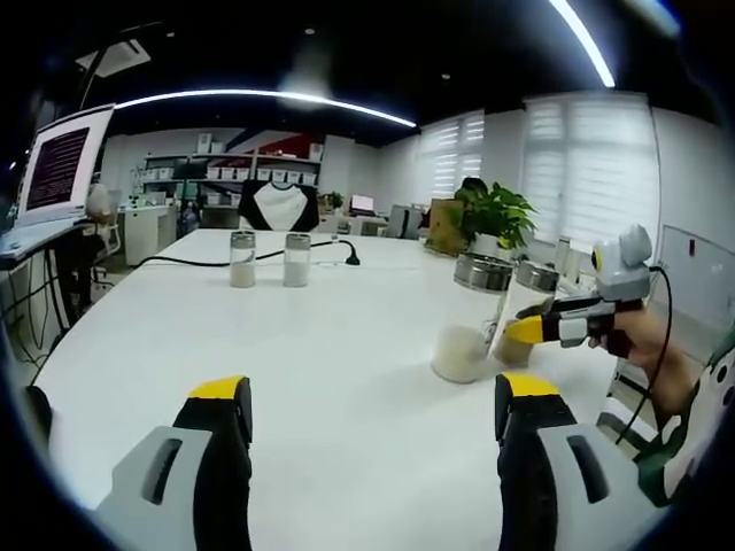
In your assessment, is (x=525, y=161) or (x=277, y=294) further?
(x=525, y=161)

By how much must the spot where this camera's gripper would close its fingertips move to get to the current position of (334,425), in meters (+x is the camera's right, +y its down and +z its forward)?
(-0.026, 0.059, 0.023)

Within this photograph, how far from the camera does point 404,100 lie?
3.205m

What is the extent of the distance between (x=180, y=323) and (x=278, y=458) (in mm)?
213

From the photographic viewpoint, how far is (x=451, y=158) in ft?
10.649

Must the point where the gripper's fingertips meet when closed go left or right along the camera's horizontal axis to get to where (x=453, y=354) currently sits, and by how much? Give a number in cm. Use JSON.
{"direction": "right", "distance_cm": 7.5}

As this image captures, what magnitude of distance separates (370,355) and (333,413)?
0.093 metres

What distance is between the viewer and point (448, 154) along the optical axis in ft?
10.877

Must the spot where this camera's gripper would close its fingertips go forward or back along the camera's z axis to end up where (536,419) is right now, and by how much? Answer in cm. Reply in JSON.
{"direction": "back", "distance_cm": 6.5}

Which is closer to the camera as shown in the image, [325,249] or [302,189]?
[325,249]

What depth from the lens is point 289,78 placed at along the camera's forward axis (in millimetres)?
2586

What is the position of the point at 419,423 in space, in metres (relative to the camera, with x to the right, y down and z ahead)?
(0.034, 0.116, 0.158)

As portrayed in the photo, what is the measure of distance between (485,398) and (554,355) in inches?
6.96

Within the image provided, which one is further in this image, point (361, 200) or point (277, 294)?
point (361, 200)

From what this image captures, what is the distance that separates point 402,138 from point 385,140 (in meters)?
0.651

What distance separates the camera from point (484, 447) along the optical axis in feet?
0.431

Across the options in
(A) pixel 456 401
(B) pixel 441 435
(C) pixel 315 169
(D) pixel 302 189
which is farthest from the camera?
(C) pixel 315 169

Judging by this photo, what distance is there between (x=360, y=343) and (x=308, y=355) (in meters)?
0.063

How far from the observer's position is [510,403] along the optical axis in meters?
0.074

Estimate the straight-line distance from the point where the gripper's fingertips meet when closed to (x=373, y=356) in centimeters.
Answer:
12.6

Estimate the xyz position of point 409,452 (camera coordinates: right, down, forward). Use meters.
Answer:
(0.023, 0.122, 0.129)

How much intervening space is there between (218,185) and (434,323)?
5123 mm

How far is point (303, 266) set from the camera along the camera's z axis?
0.400 m

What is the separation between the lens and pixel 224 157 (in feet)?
12.458

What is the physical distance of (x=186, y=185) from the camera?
259.9 cm

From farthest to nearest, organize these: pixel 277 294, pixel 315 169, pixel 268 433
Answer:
1. pixel 315 169
2. pixel 277 294
3. pixel 268 433

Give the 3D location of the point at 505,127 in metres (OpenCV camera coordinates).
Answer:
(1.629, -1.804, 2.287)
